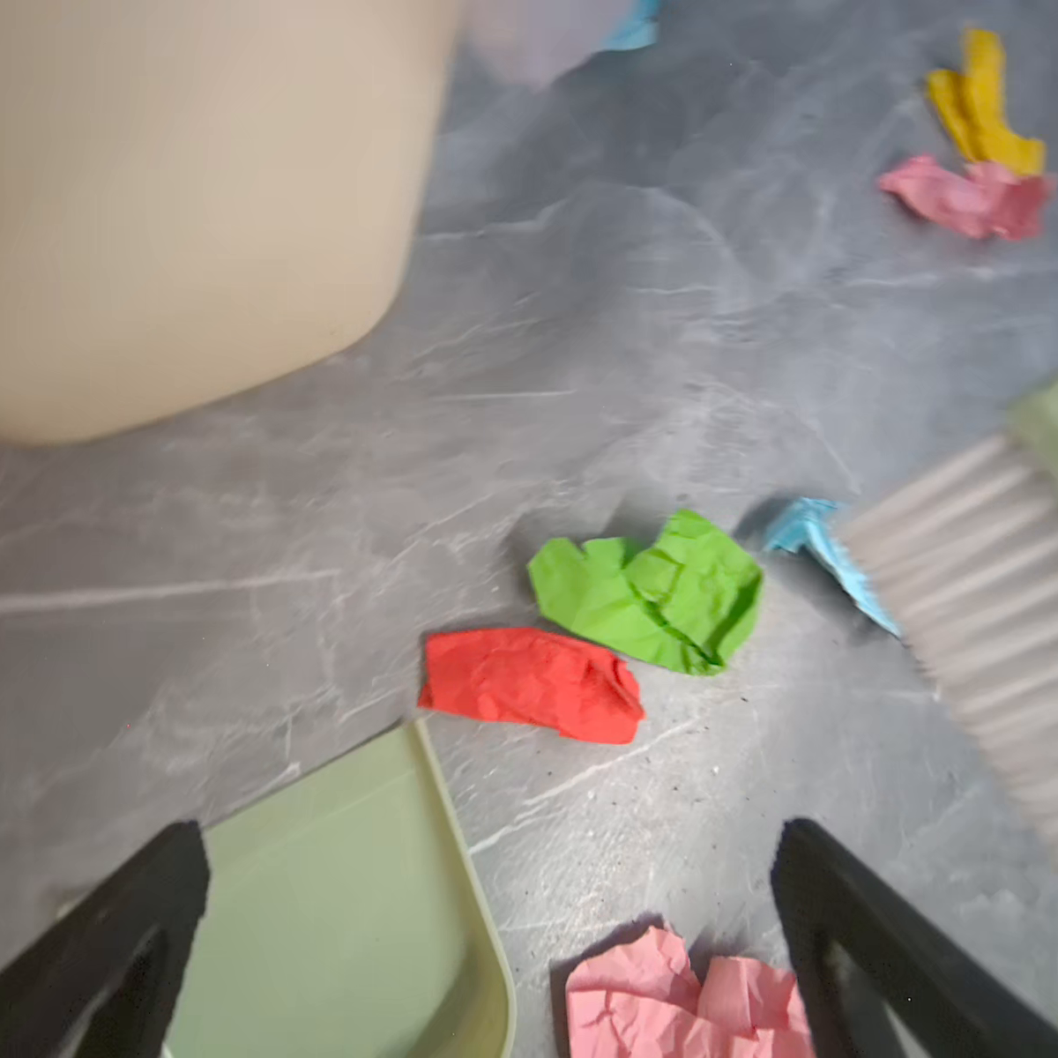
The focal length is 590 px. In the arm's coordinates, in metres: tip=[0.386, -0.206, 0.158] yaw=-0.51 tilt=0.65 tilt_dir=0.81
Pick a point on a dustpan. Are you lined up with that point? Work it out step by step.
Dustpan: pixel (346, 953)
Going straight down, the gripper lands at: (419, 719)
Error right in the image ≈ -0.026 m
Error up in the image ≈ -0.077 m
Image right, in the arm's axes = (cos(yaw), sin(yaw)) = (cos(-0.51), sin(-0.51)) = (0.873, -0.488)
Image up, in the arm's axes = (-sin(yaw), cos(yaw)) = (0.488, 0.873)
Move = error right × image right + error up × image up = -0.026 × (0.873, -0.488) + (-0.077) × (0.488, 0.873) = (-0.060, -0.055) m
New position = tip + move = (0.386, -0.206) + (-0.060, -0.055) = (0.326, -0.261) m
Distance to move = √((-0.060)² + (-0.055)²) = 0.081 m
Lined up (within 0.02 m)? 0.081 ≥ 0.02, so no
